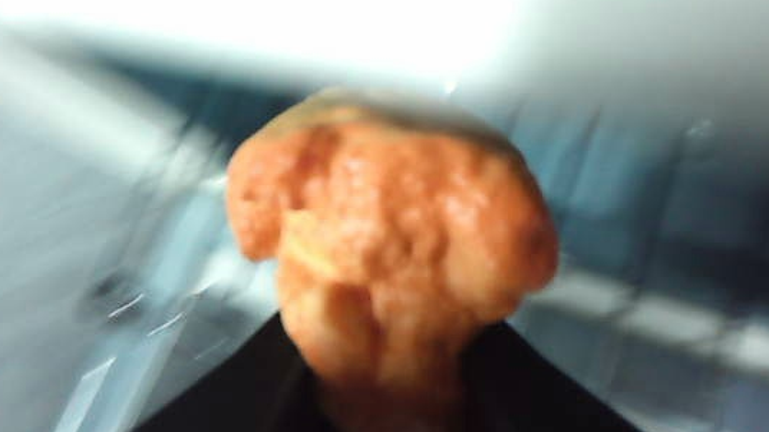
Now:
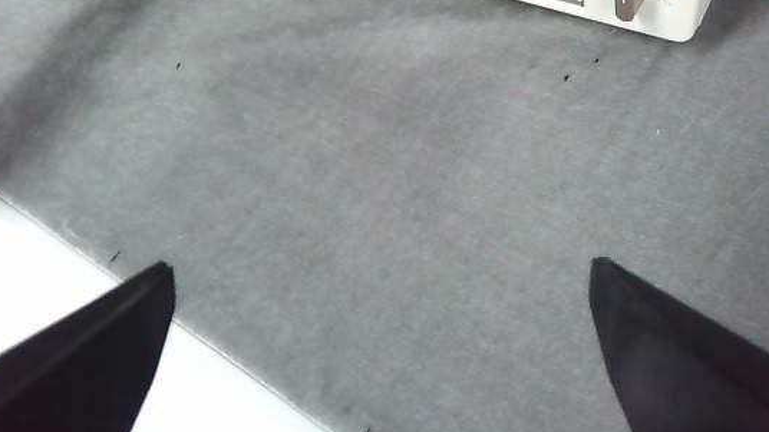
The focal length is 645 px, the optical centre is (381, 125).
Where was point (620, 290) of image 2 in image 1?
on the gripper
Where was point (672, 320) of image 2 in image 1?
on the gripper
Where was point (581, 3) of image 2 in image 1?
out of view
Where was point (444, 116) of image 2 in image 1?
out of view
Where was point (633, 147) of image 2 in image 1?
out of view
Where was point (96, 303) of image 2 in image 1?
on the gripper
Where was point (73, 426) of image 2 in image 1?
on the gripper
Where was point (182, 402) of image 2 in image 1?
out of view
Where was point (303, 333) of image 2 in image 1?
out of view
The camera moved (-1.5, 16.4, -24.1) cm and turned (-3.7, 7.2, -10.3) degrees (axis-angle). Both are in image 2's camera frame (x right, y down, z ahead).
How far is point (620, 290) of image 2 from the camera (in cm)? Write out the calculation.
Match in image 1: it moves with the camera, so can't triangulate
Depth: about 10.6 cm
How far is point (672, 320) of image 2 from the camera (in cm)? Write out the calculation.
Match in image 1: it moves with the camera, so can't triangulate
Depth: about 9.5 cm
